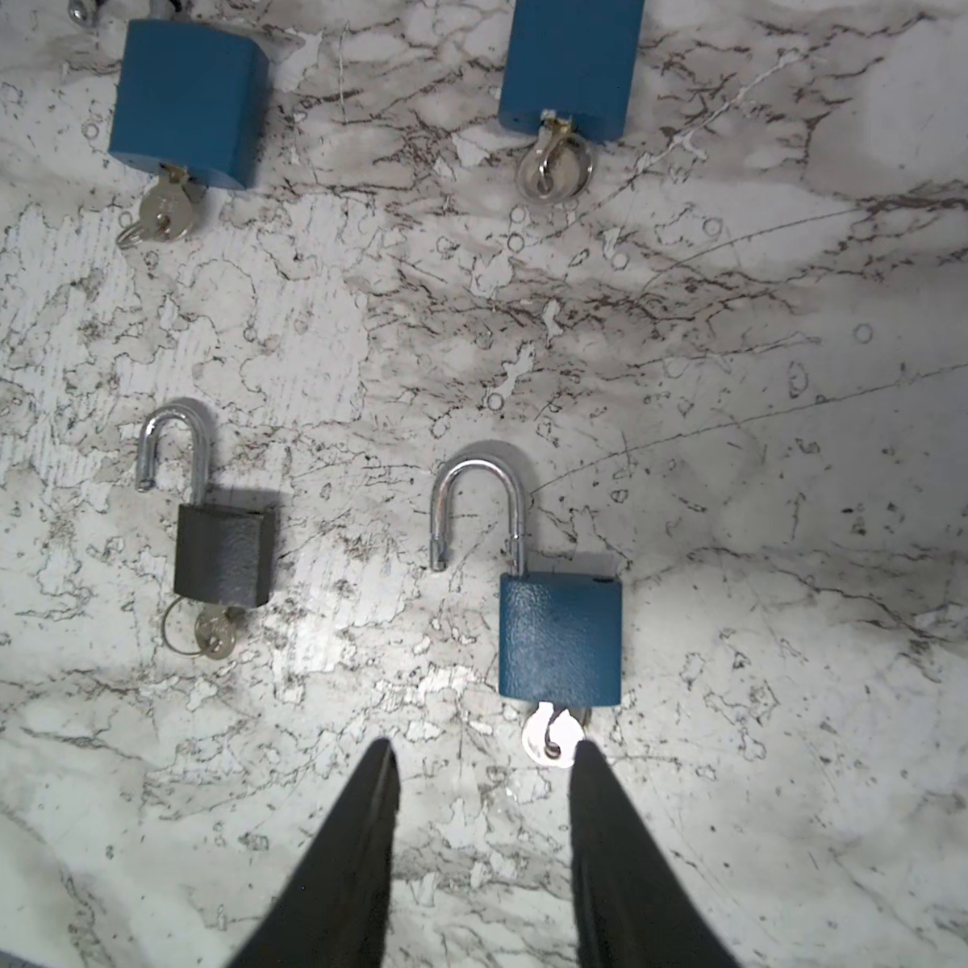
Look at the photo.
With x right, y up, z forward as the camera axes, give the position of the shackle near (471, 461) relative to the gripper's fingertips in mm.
(-5, 51, 78)
